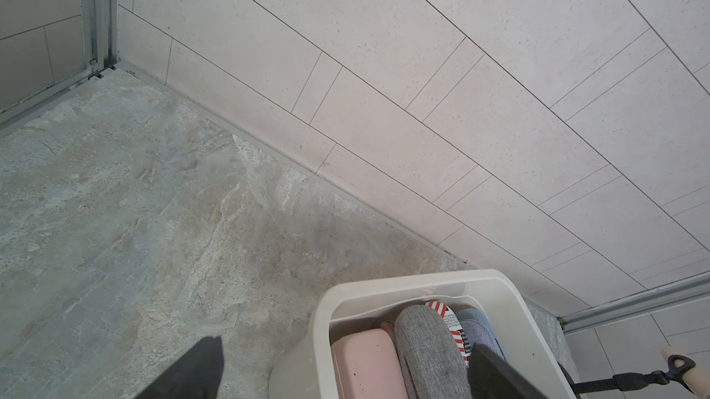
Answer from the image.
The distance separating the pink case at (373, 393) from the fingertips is 19.2 cm.
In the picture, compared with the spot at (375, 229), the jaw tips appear lower.
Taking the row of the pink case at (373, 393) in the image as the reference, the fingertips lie above it.
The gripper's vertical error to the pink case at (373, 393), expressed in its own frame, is 17.3 cm down.
